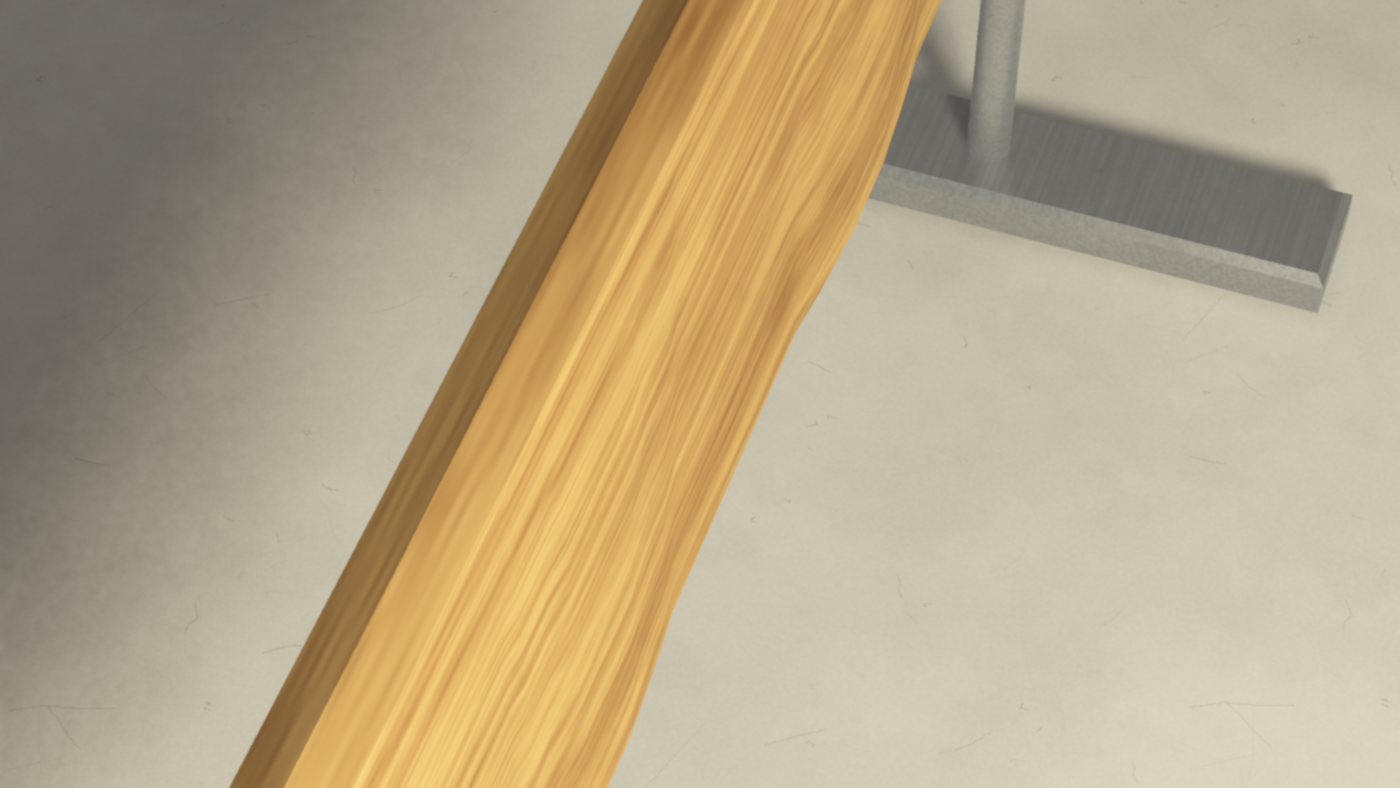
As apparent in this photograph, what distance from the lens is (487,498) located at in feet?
1.465

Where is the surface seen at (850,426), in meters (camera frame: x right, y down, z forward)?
(0.032, 0.007, 0.767)

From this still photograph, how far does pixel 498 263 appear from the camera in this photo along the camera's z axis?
0.797 meters

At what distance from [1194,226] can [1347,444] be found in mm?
61

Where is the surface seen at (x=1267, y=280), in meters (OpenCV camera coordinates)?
(0.124, -0.025, 0.785)

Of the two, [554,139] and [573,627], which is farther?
[554,139]

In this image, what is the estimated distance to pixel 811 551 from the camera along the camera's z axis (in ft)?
2.442

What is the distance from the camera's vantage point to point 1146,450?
2.505 feet

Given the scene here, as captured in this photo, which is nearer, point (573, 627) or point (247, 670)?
point (573, 627)

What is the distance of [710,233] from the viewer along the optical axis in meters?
0.520

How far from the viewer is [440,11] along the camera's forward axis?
0.849m

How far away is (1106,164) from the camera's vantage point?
31.58 inches

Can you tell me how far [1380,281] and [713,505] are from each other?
11.02 inches

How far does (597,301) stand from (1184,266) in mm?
343

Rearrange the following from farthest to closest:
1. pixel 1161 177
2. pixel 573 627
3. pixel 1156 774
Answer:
pixel 1161 177 > pixel 1156 774 > pixel 573 627

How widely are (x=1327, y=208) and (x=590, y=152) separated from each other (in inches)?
13.58

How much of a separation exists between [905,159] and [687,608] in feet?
0.417

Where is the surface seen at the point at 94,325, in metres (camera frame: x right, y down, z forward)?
(-0.132, -0.015, 0.783)

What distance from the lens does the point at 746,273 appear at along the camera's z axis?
0.548 m

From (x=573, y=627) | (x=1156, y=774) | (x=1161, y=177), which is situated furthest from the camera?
(x=1161, y=177)

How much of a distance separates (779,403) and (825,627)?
0.061 m

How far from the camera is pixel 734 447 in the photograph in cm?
56.7
